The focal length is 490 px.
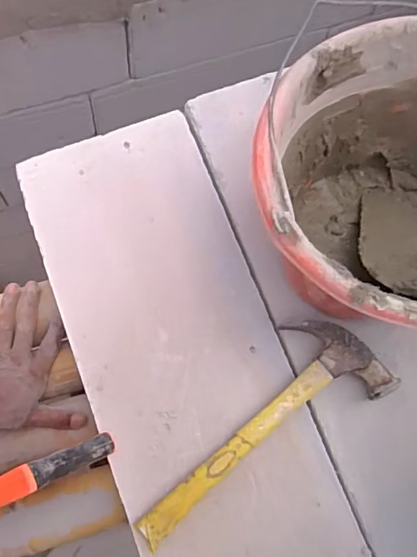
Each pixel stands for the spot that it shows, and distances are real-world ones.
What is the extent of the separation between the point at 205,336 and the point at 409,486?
0.237 m

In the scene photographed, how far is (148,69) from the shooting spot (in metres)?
1.139

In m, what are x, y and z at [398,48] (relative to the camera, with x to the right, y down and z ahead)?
(0.146, -0.178, 0.437)

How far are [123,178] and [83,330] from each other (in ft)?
0.562

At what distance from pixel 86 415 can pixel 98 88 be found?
0.845m

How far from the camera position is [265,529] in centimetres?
43.6

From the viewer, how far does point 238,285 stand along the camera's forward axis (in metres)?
0.513

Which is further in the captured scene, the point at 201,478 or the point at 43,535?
the point at 43,535

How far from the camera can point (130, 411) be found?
45.9 cm

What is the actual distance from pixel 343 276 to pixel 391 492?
240 mm

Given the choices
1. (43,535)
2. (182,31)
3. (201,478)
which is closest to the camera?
(201,478)

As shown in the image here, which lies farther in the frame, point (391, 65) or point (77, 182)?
point (77, 182)

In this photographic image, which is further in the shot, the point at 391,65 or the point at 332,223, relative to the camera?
the point at 332,223

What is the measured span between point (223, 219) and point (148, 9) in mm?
659

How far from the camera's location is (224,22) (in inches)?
43.53

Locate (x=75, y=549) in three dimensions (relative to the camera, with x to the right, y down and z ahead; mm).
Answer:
(-435, 883, 1436)

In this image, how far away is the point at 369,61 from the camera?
440mm

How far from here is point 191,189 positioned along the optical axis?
1.783 ft

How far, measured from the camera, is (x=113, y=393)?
46.3 cm

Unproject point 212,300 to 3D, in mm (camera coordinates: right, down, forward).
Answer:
(0, 26, 509)

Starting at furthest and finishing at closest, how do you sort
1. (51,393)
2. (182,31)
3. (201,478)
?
(182,31), (51,393), (201,478)

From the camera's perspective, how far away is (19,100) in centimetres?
106.6

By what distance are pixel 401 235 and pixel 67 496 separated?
1.410 feet
